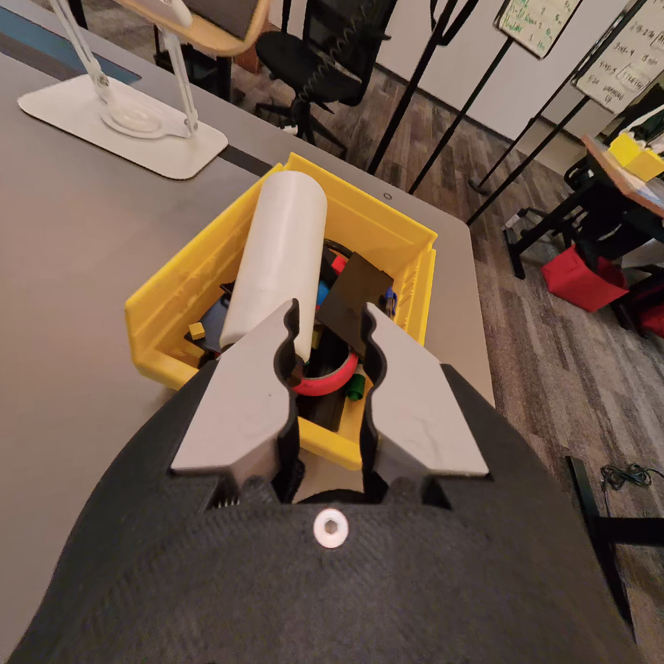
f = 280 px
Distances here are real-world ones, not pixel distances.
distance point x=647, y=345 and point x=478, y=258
1.59 m

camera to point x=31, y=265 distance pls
0.27 m

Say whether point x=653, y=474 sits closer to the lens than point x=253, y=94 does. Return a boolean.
true

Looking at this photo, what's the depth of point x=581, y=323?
2.08 m

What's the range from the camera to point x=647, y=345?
2.26 m

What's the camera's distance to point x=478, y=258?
2.03 m

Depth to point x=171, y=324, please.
0.24 m

